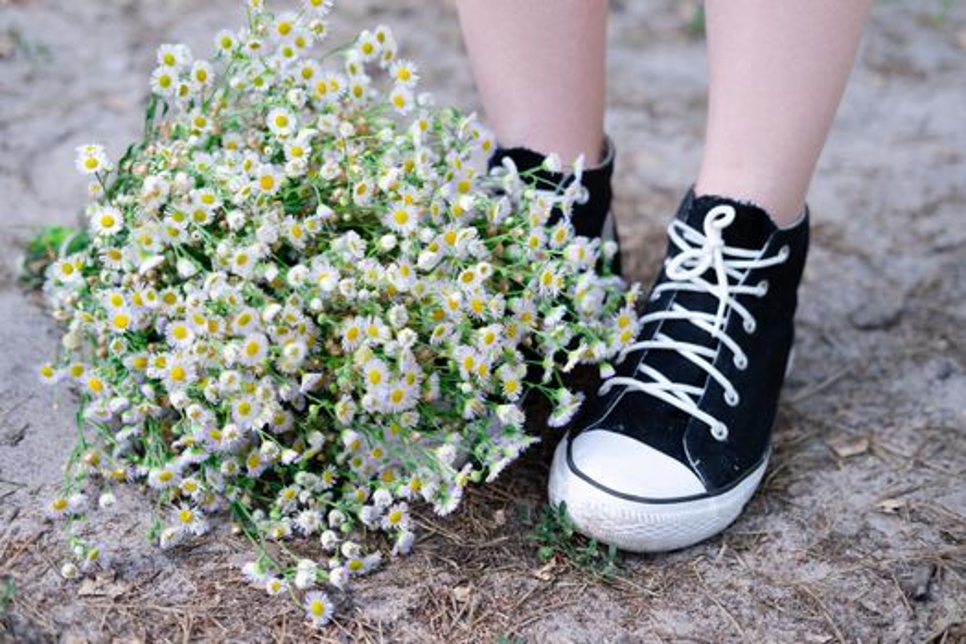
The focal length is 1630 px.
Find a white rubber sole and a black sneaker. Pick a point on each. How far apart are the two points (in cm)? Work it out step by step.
White rubber sole: pixel (644, 514), depth ≈ 75.4 cm
Black sneaker: pixel (690, 385), depth ≈ 79.3 cm
Gap across the image ≈ 6.4 cm
Depth gap = 79.3 - 75.4 = 3.9 cm
Distance = √(gap across the image² + depth gap²) = √(6.4² + 3.9²) = 7.5 cm
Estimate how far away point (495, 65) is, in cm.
81.6
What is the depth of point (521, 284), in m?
0.77
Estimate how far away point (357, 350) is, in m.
0.72
